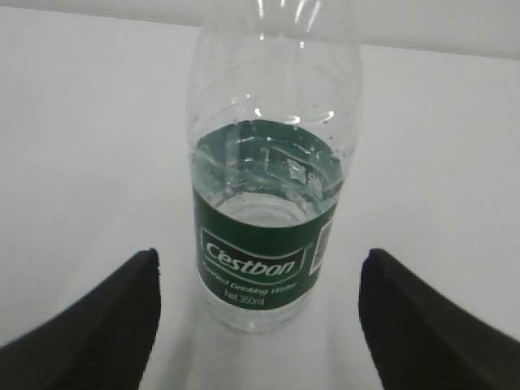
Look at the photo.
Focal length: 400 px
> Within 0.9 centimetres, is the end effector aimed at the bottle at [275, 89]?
no
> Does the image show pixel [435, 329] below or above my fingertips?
below
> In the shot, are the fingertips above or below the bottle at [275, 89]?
below
